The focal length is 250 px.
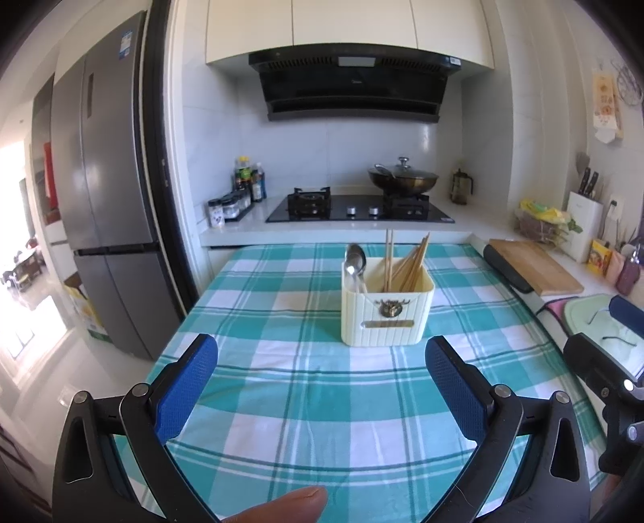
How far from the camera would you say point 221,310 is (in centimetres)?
56.1

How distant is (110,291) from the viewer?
3.292 ft

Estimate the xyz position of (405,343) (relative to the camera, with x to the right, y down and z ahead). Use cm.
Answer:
(16.5, 14.8, 44.1)

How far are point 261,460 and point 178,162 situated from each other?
0.856 metres

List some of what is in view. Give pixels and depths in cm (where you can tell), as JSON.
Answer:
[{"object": "cream ribbed utensil holder", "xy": [386, 311], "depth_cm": 40.2}, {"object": "fridge", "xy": [105, 208]}, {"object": "table", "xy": [306, 402], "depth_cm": 34.9}]

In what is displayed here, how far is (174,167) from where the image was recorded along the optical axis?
69.0 cm

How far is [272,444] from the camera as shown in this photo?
28.1 centimetres

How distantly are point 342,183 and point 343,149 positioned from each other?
0.194 metres

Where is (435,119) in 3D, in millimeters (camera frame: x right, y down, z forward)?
(604, -765, 1030)

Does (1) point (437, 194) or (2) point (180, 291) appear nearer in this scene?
(2) point (180, 291)

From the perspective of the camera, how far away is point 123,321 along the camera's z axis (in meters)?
1.098

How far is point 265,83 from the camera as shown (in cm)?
91.0

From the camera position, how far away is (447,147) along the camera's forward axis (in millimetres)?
1162

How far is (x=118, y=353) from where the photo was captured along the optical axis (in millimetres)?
1273

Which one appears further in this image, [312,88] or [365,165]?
[365,165]

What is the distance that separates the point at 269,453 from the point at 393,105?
136.2 centimetres

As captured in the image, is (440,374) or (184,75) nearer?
(440,374)

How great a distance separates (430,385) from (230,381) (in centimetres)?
34.3
